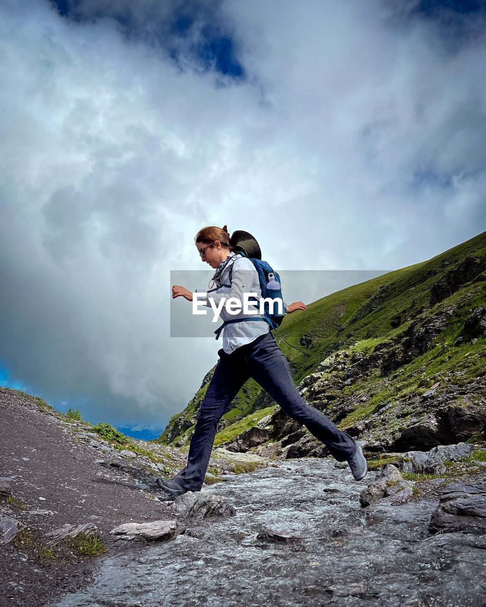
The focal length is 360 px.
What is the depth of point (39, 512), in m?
3.822
